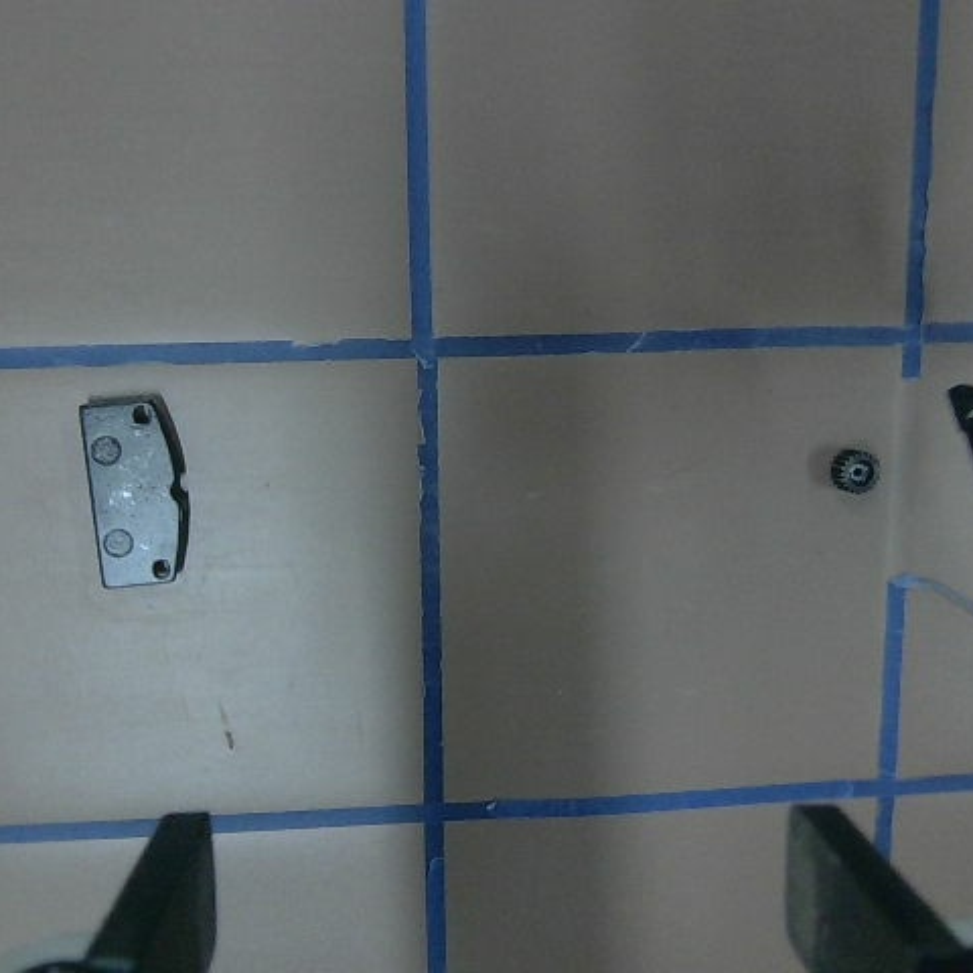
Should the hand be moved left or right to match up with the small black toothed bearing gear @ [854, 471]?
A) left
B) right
B

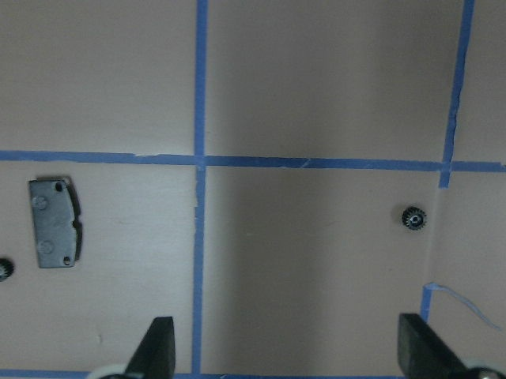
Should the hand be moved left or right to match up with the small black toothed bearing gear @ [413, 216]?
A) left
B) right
B

